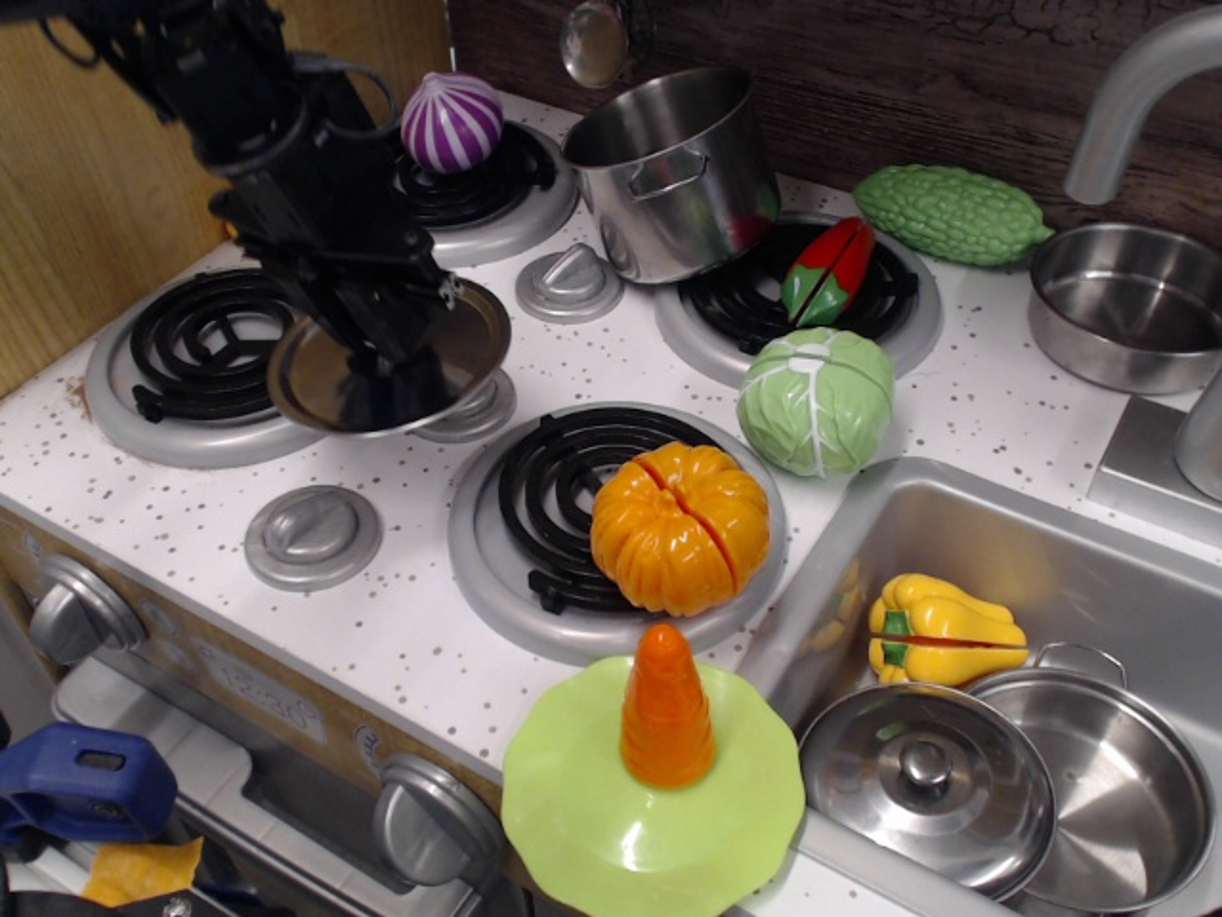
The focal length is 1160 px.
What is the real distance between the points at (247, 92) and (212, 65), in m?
0.013
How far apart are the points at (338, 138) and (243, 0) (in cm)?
6.2
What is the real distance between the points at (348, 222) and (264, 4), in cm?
7.3
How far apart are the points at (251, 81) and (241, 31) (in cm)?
1.6
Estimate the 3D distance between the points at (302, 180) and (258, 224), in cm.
4.3
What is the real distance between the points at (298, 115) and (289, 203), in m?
0.029
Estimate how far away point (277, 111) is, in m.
0.360
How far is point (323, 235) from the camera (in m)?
0.394
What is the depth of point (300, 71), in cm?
38.1
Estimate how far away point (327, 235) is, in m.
0.395
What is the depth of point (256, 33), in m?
0.344
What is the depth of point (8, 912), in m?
0.259
